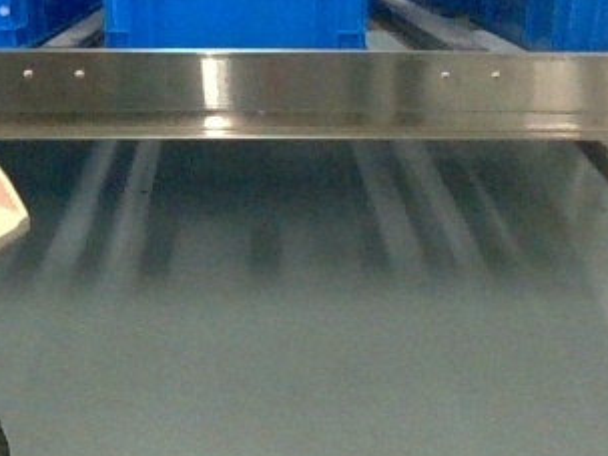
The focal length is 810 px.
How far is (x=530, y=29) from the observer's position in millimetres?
1061

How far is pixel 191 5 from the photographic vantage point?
91.2 centimetres

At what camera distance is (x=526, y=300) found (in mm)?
1163

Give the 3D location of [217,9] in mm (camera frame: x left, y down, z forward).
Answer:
(98, -246, 916)

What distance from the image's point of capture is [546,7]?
39.55 inches

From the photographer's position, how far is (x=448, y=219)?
1374 mm

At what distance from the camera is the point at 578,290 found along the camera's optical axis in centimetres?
118.8

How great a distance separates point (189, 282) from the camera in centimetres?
118.5

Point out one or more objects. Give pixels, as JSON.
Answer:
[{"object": "rail", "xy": [265, 93]}]

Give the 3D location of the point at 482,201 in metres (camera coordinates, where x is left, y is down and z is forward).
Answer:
(-0.313, -0.044, 1.437)

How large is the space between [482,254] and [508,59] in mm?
424

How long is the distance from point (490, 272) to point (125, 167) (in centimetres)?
72.2

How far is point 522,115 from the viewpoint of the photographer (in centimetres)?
96.4

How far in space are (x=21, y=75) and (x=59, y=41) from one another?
0.174 meters

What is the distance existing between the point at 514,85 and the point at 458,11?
19.35 inches
